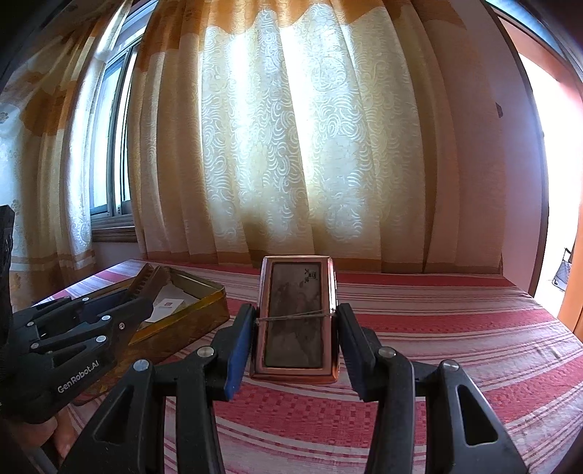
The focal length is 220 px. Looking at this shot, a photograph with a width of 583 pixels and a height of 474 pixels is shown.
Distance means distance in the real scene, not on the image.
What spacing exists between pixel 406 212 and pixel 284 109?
0.34m

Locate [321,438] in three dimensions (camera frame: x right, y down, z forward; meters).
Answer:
(0.022, 0.154, 0.135)

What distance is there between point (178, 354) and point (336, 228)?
389 millimetres

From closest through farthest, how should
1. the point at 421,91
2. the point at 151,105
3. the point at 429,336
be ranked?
the point at 429,336 → the point at 421,91 → the point at 151,105

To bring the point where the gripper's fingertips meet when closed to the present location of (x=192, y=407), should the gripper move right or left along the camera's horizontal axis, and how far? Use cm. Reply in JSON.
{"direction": "left", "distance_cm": 3.1}

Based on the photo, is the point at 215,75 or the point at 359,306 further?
the point at 215,75

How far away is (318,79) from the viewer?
1.265 ft

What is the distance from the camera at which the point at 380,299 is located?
1.211 ft

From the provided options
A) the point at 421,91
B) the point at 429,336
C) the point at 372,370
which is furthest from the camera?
the point at 421,91

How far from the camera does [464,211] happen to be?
0.40 m

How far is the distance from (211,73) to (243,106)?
136 mm

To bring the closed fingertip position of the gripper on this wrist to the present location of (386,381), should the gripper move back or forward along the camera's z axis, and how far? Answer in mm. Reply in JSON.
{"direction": "back", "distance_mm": 67}

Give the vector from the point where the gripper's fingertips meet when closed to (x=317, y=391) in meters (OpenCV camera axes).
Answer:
(0.022, 0.102, 0.061)

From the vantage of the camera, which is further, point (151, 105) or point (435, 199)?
point (151, 105)

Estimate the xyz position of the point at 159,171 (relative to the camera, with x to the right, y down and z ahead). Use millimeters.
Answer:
(-373, -219, 508)

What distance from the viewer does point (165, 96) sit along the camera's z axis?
0.44 meters

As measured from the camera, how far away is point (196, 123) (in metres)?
0.46

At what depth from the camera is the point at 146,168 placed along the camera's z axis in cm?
51.2

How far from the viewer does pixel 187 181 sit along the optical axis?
503 mm

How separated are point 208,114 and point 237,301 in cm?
42.9

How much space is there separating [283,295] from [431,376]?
0.273ft

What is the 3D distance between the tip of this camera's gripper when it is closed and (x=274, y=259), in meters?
0.03

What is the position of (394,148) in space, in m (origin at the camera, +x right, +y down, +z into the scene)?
(0.214, -0.220, 0.410)

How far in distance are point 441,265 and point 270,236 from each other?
16.32 inches

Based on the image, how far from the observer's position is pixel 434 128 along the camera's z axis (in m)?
0.35

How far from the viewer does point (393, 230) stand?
0.46 meters
